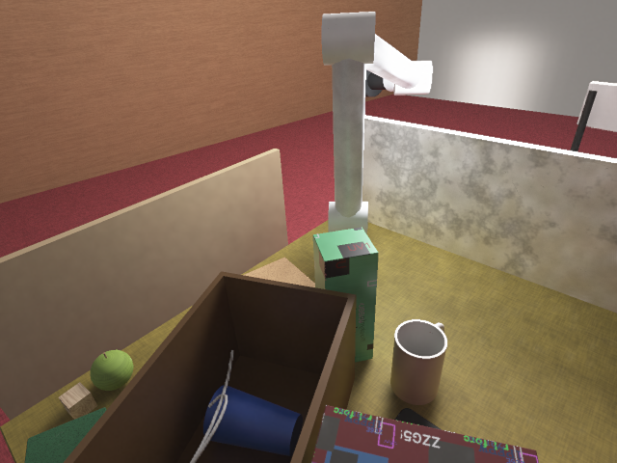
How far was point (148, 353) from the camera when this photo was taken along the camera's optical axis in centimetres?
65.9

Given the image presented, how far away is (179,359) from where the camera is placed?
47.5cm

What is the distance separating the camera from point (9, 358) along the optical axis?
2.507 ft

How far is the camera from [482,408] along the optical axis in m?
0.544

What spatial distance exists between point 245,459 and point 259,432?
0.059m

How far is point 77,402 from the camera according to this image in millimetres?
549

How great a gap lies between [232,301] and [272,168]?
0.634m

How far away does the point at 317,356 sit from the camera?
1.907ft

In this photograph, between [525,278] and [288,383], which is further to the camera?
[525,278]

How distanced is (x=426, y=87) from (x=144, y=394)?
81.8 cm

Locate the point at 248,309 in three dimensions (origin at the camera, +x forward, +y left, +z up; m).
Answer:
(0.575, 0.090, -0.115)

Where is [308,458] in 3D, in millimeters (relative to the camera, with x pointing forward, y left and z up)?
(353, 0, -207)

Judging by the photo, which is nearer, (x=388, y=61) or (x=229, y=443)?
(x=229, y=443)

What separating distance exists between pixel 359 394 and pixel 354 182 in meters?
0.365

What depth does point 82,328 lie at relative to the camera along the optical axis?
85.8 cm

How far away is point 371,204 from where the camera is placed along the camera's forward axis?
3.156 ft

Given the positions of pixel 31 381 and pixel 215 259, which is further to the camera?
pixel 215 259
